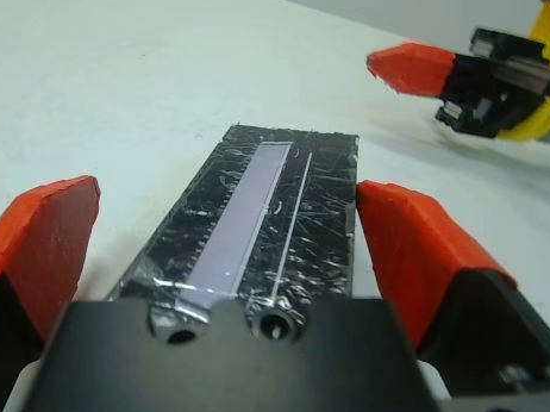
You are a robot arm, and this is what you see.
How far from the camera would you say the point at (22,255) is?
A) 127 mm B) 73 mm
B

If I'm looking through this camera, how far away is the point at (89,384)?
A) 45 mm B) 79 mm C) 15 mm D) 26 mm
A

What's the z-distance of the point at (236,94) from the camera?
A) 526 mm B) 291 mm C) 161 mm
B

